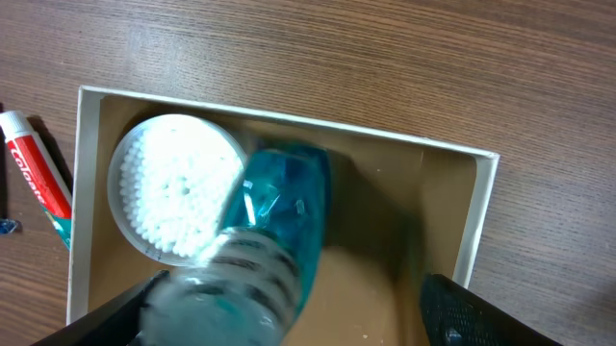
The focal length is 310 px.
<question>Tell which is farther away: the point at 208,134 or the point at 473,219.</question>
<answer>point at 208,134</answer>
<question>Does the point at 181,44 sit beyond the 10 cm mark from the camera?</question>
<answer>Yes</answer>
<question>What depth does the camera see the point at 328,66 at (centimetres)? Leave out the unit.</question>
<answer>22.8</answer>
